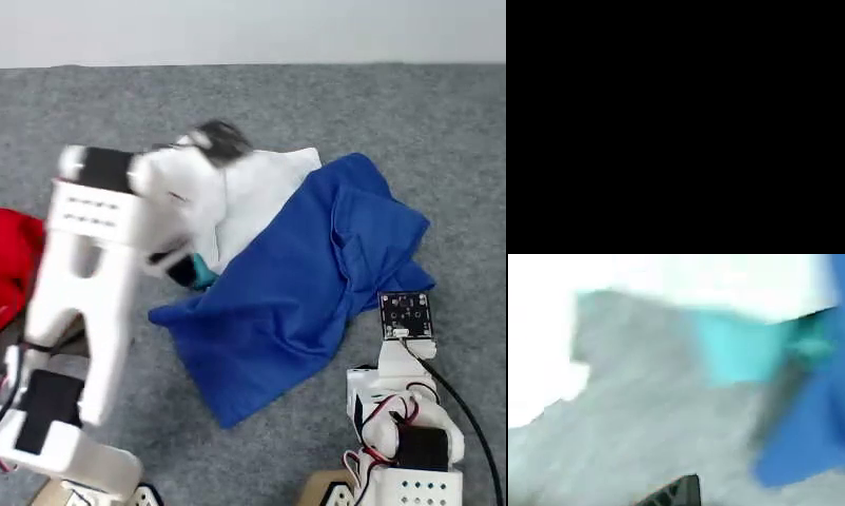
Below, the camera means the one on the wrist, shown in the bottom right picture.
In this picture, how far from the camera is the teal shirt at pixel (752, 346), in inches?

approx. 8.4 inches

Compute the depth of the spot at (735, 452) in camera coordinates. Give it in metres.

approx. 0.232 metres

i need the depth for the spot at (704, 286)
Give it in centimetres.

approx. 21.8 centimetres

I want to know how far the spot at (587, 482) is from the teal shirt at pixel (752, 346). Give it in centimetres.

approx. 11.1 centimetres

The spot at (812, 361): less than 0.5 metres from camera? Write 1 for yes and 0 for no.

1

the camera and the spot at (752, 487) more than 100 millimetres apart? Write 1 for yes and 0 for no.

1

